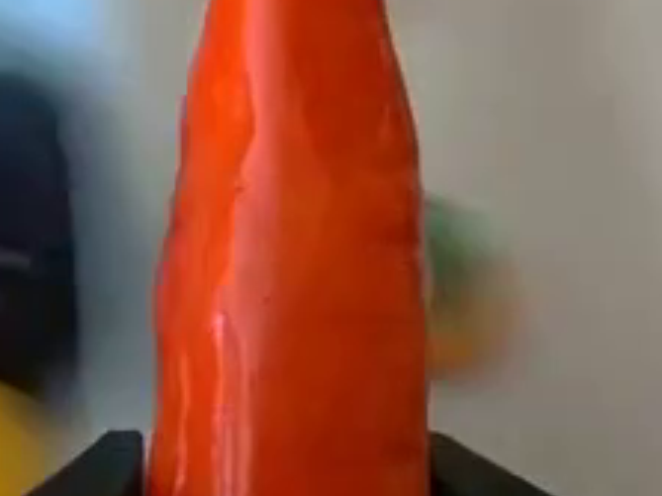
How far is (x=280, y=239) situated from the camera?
83 millimetres

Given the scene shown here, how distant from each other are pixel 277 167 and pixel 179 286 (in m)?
0.014

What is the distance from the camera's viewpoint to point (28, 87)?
7.07 inches

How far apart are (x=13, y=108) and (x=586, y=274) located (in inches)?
4.92

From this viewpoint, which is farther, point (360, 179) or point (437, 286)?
point (437, 286)

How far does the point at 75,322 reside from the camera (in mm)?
183

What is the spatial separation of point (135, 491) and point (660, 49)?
0.187m

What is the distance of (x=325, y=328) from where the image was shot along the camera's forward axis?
8.2 centimetres

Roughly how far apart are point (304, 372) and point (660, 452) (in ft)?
0.471

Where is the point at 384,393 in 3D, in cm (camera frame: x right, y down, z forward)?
(0.4, 1.2, 8.2)

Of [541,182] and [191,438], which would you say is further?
[541,182]

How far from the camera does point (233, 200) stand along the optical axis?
3.34 inches

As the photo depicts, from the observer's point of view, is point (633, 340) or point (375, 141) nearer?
point (375, 141)

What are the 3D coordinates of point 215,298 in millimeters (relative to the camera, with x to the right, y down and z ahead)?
(-10, 4, 83)

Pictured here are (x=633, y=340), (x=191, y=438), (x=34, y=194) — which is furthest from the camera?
(x=633, y=340)

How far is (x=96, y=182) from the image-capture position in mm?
182

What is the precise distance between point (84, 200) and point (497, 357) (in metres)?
0.093

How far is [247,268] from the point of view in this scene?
82 millimetres

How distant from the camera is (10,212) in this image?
0.561 ft

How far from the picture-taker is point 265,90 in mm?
87

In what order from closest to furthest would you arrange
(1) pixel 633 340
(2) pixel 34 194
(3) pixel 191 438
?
(3) pixel 191 438 → (2) pixel 34 194 → (1) pixel 633 340

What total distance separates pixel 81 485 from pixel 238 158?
33 mm

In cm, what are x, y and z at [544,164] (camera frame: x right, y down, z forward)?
(4.7, -1.8, 22.5)
